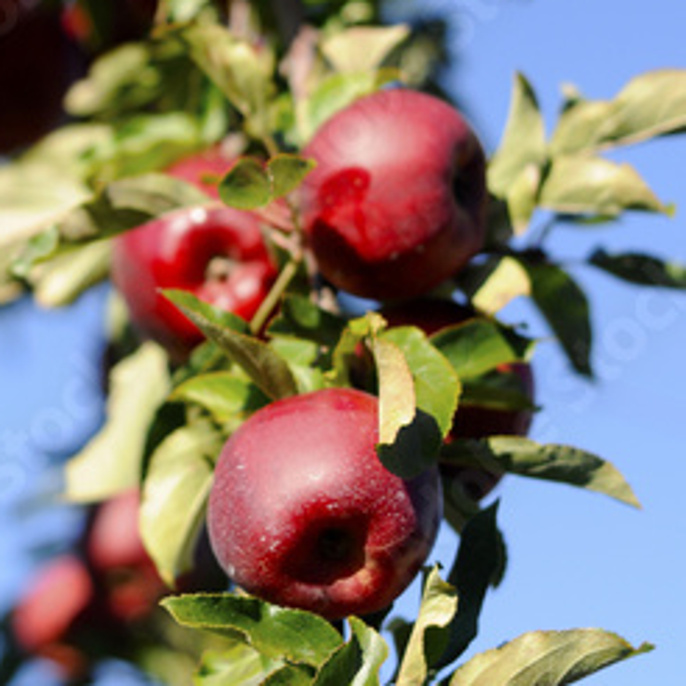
distance from the red apple near column 319, row 508 to the spot at column 257, row 458 is roughly 25 mm
The camera sees the spot at column 299, row 324 at a depth of 782 mm.
The red apple near column 319, row 508 lies at roughly 695 mm from the camera.
The distance from the camera to the spot at column 322, row 411 is 709 mm.
The scene depth at the spot at column 294, row 430 is 705 mm.
